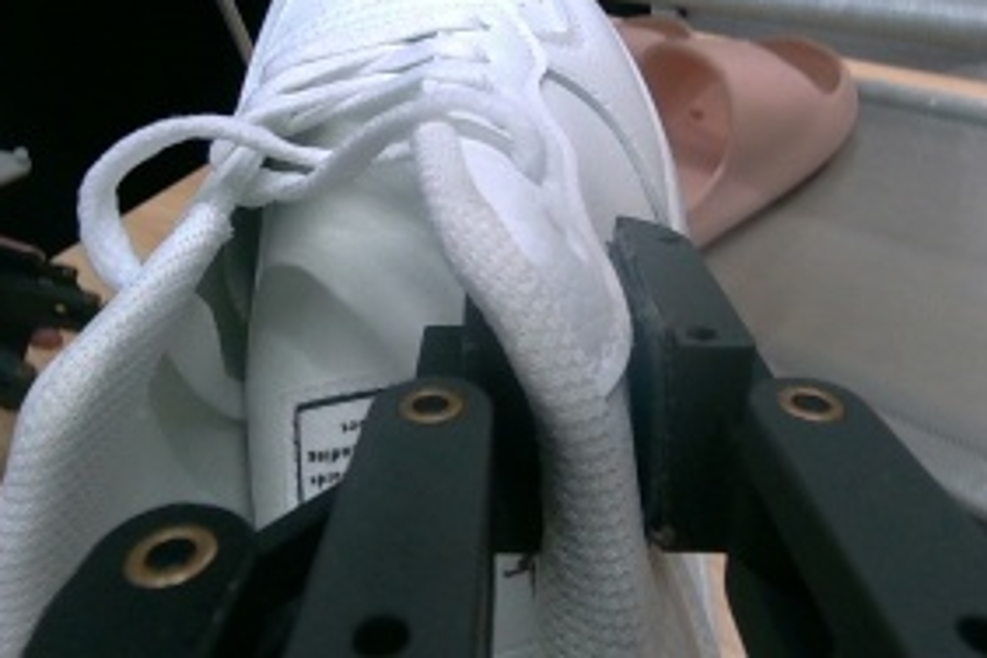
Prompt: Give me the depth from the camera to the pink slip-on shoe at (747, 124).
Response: ~39.6 centimetres

